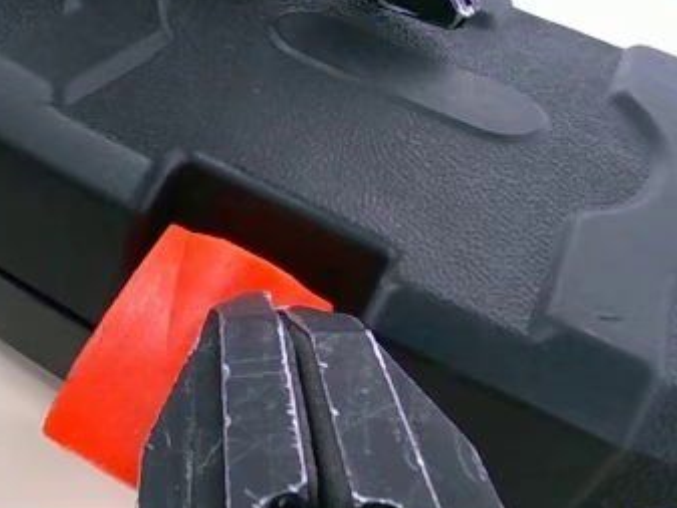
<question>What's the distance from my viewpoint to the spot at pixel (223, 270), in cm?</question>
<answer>10.9 centimeters</answer>
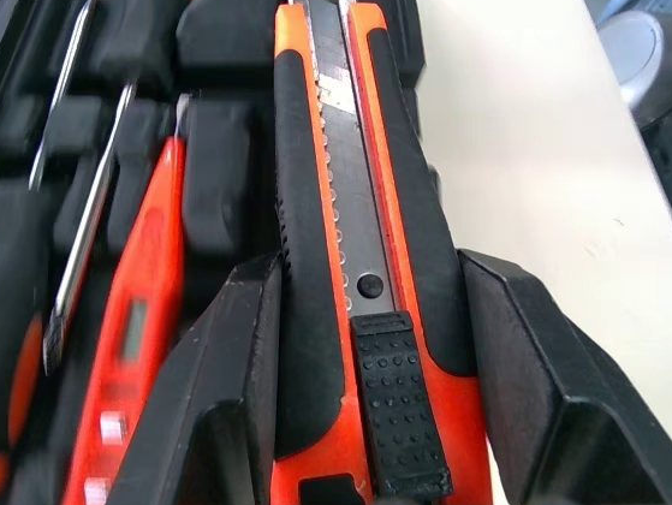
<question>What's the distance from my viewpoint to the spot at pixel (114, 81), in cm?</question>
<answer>15.7 centimeters</answer>
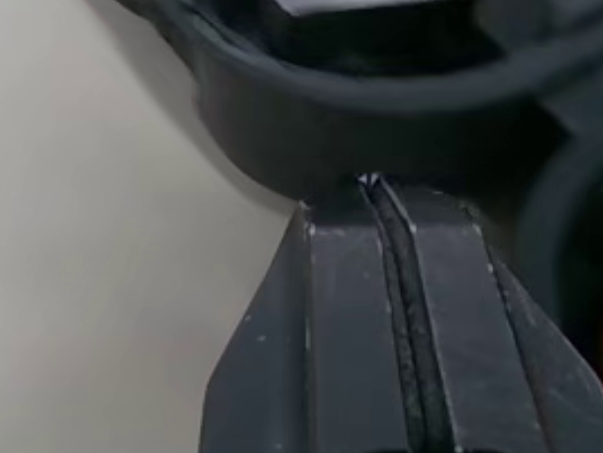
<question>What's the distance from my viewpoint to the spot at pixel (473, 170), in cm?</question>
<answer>10.8 centimeters</answer>
